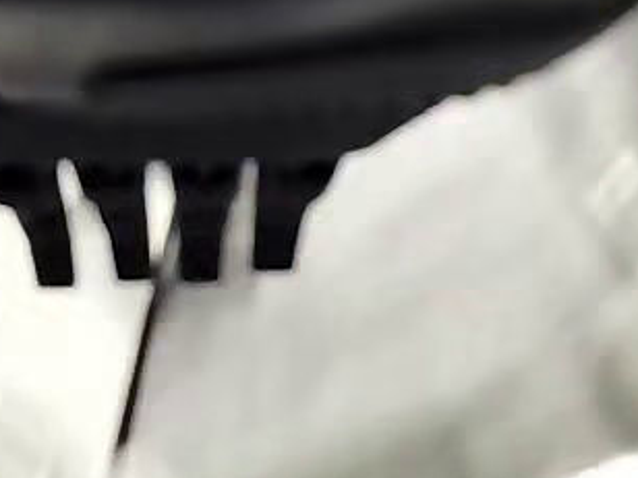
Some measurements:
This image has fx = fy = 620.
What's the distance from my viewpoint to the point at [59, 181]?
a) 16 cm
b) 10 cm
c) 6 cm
b
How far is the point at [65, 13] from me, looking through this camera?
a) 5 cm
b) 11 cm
a
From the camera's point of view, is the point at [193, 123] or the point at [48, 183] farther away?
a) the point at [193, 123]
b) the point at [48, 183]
b
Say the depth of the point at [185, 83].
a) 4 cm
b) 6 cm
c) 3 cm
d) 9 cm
b
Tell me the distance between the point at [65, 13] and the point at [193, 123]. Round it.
2 cm
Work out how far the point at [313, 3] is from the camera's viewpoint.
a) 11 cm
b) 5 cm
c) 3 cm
b
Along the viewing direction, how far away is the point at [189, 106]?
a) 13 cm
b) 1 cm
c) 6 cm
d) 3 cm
c
